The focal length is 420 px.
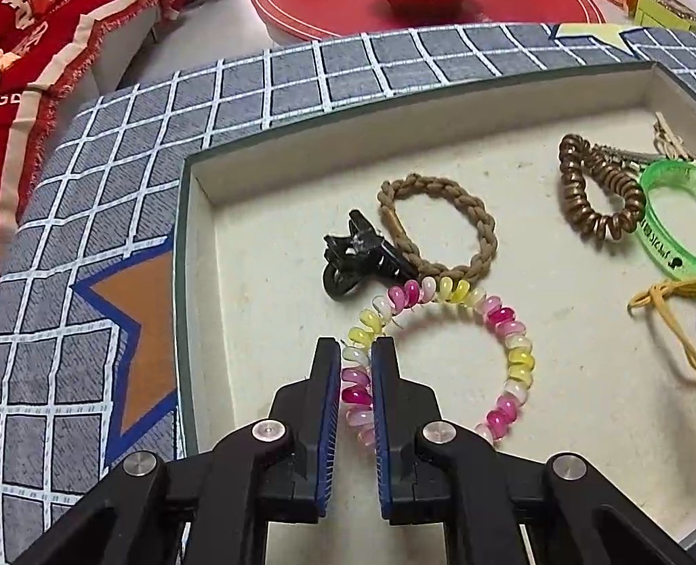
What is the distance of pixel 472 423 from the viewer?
133 millimetres

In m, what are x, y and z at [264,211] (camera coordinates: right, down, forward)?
(-0.041, -0.034, 0.198)

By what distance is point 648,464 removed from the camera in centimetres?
11.2

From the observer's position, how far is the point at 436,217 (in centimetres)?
18.1

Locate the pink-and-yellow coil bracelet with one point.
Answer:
(496,322)

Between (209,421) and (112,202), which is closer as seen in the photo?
(209,421)

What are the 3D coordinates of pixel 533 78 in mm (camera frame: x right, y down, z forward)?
(98, -106, 187)

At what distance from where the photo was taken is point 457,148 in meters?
0.203

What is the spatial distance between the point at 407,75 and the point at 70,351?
262 millimetres

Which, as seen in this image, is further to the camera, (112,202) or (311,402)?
(112,202)

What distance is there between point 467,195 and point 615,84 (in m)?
0.135

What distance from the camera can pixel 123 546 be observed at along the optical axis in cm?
4.9

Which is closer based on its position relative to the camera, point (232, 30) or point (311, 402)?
point (311, 402)

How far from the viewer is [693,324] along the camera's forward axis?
0.439 feet

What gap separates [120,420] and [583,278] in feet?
0.666

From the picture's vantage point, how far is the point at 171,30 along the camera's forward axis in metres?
1.728

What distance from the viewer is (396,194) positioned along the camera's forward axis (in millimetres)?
188

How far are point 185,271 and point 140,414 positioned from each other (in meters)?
0.065
